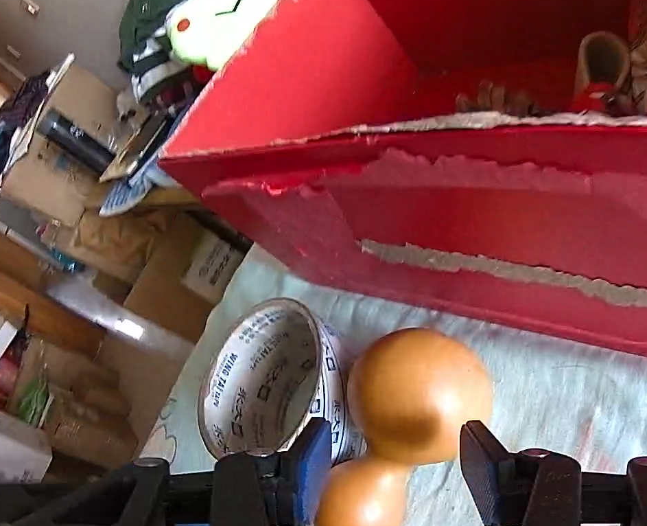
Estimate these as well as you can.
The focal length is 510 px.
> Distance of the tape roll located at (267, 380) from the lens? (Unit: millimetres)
Roughly 258 mm
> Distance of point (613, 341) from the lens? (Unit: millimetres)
Roughly 170 mm
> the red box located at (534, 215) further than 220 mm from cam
No
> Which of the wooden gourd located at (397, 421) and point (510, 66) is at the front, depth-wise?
The wooden gourd located at (397, 421)
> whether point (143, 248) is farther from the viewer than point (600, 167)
Yes
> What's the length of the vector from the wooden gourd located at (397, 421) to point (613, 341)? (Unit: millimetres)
Roughly 88 mm
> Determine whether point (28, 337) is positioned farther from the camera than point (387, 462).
Yes
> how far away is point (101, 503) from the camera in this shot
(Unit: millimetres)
Roughly 74 mm
